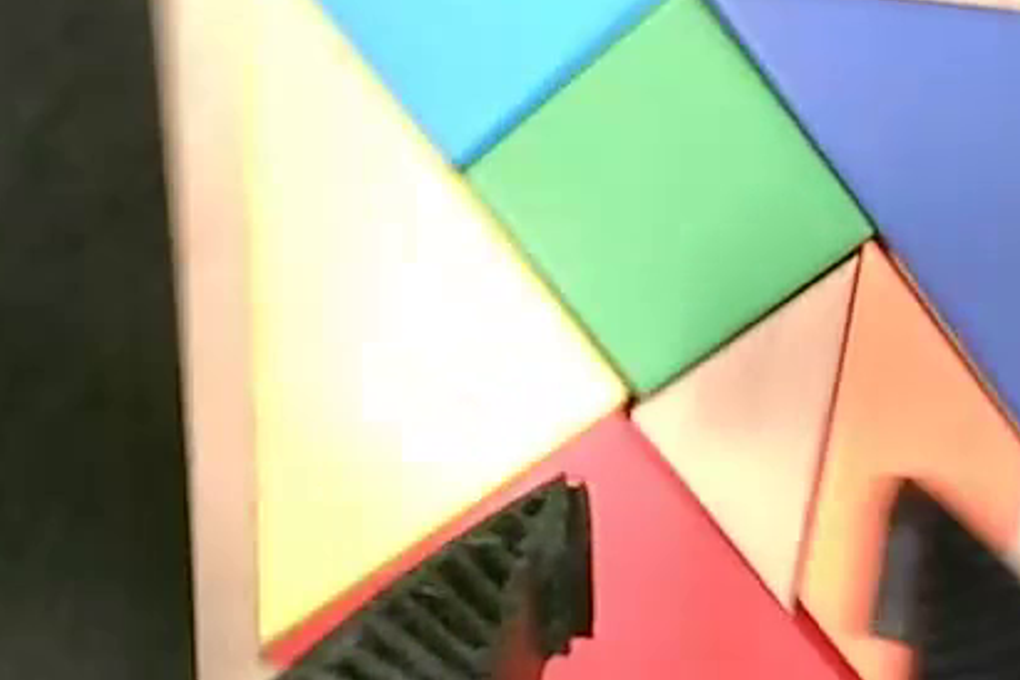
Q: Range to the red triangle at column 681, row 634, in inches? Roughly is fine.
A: 6 in
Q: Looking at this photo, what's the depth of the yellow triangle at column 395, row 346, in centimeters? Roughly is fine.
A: 15 cm
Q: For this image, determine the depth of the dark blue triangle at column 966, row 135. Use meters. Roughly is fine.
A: 0.13 m
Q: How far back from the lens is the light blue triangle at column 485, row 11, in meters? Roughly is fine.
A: 0.14 m
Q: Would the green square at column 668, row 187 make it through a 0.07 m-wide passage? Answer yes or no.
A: Yes
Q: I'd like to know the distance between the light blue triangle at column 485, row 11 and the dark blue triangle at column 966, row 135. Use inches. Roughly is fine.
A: 2 in
